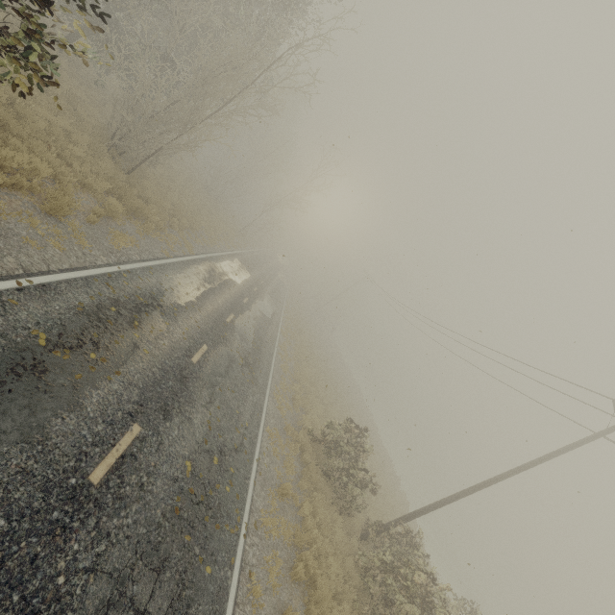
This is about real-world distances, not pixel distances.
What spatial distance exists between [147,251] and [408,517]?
1546 centimetres

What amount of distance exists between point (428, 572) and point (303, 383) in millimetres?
11250

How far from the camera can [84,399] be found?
5.62 m

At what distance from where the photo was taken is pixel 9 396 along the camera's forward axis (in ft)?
15.1

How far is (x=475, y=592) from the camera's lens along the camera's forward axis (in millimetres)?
33688

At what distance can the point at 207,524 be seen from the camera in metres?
6.44

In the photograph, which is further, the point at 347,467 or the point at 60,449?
the point at 347,467

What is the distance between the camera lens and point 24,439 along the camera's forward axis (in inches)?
174

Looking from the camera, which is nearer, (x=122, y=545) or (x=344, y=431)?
(x=122, y=545)

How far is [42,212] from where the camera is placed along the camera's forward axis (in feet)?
26.7

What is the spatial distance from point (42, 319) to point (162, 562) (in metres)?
4.91

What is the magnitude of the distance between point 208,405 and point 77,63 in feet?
74.4

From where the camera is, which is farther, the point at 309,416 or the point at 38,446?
the point at 309,416

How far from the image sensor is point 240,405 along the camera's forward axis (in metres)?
10.9

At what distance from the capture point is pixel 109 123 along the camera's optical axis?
14117 mm

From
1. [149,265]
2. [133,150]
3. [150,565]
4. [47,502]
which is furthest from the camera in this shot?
[133,150]

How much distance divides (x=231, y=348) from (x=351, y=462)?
7.58m

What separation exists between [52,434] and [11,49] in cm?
646

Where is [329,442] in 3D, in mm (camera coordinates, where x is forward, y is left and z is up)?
(14164, -996, -6219)

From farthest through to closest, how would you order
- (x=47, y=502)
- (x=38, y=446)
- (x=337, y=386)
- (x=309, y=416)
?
(x=337, y=386), (x=309, y=416), (x=38, y=446), (x=47, y=502)

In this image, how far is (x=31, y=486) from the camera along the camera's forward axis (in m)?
4.14

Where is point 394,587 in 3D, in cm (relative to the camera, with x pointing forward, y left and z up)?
(1002, -283, -912)
